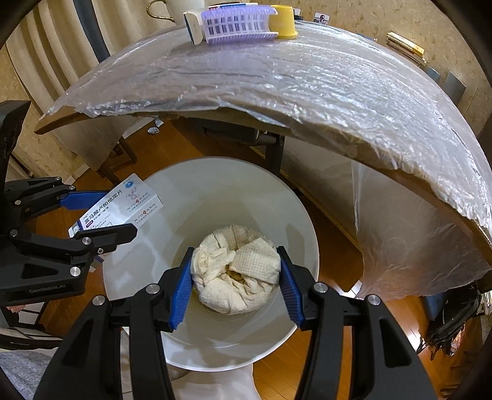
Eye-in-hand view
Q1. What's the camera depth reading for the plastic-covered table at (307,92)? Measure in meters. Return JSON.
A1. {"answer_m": 0.081}

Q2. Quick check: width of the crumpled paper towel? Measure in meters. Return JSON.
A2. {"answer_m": 0.049}

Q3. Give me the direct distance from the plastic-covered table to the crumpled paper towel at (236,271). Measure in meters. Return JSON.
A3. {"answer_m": 0.103}

